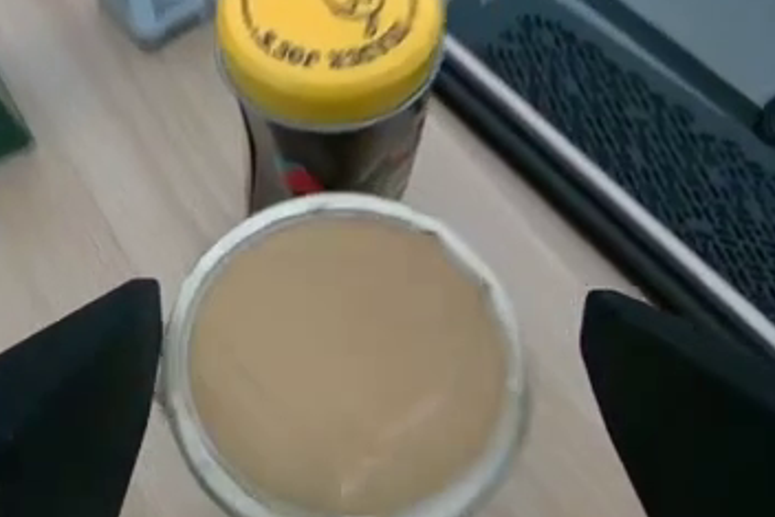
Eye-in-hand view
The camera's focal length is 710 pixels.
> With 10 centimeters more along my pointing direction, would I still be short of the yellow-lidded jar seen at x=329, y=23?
no
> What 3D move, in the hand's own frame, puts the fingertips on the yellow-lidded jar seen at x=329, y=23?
0.7 centimeters left, 3.7 centimeters up, 5.2 centimeters forward
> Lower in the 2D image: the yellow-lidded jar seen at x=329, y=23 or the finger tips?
the finger tips
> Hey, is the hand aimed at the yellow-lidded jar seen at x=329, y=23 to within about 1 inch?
no
